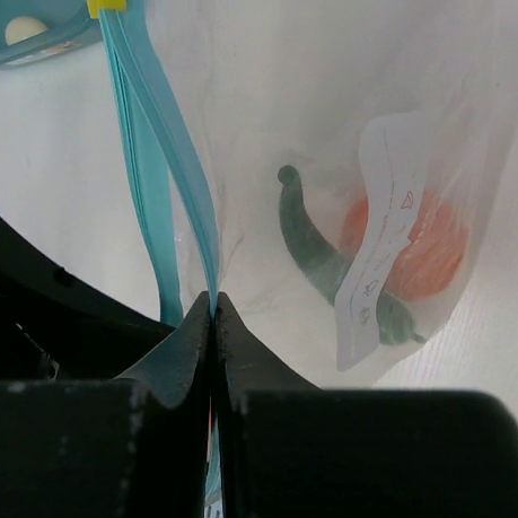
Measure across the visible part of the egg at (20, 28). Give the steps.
True size: about 4.8 cm
Opposite edges: (5, 34), (40, 21)
Apparent size = sqrt((40 - 5)^2 + (34 - 21)^2) = 37 px
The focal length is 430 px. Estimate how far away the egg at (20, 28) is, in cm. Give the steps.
Depth = focal length * true size / apparent size = 430 * 4.8 / 37 = 55.8 cm
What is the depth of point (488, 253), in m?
0.318
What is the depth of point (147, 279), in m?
0.505
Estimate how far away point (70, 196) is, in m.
0.570
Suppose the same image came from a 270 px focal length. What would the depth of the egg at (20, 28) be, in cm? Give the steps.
Depth = focal length * true size / apparent size = 270 * 4.8 / 37 = 35.0 cm
